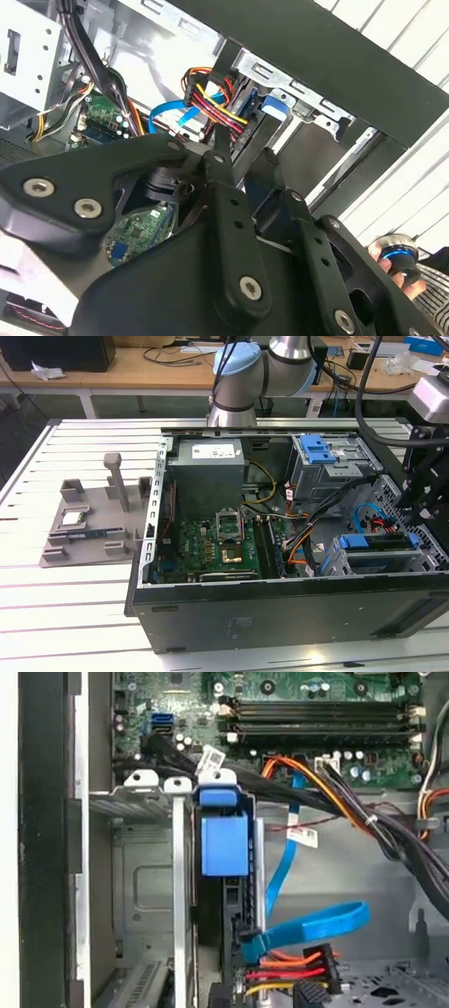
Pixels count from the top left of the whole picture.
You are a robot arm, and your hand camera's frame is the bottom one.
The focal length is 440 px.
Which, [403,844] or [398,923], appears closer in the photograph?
[403,844]

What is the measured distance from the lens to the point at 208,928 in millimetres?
203

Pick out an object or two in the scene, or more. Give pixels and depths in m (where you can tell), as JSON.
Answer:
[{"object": "blue flat cable", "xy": [315, 923]}, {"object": "disk", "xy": [223, 846], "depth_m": 0.198}]

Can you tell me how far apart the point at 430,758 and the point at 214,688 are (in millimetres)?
179

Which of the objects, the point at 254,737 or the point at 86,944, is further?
the point at 254,737

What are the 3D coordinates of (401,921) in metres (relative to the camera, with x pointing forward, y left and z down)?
(0.359, -0.146, 0.067)

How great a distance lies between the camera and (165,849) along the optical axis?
352mm

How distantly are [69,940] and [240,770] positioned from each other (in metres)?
0.14

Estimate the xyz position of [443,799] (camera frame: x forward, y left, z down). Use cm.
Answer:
(30.8, -15.7, -2.9)

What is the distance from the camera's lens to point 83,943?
0.19 meters

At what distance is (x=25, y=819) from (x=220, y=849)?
82 mm

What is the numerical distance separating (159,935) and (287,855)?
12.9 cm

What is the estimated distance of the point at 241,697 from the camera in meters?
0.34

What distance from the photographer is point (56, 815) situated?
0.591 feet

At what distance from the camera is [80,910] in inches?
7.34

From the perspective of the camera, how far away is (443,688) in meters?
0.36

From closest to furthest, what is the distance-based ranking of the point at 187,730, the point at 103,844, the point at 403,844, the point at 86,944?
1. the point at 86,944
2. the point at 403,844
3. the point at 103,844
4. the point at 187,730

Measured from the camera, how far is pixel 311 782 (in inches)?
11.74
